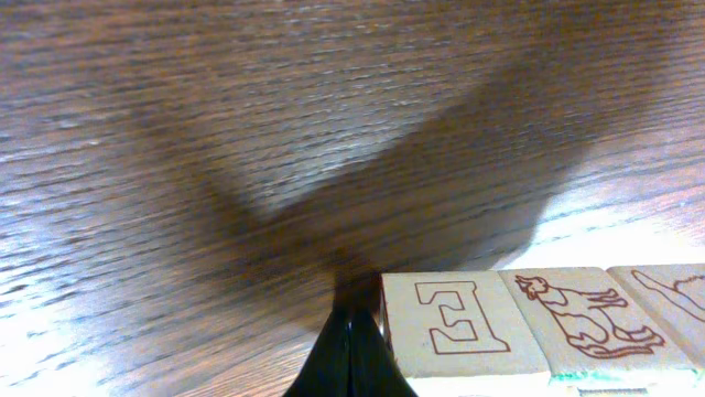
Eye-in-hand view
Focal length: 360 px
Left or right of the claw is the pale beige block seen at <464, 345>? I'd say right.
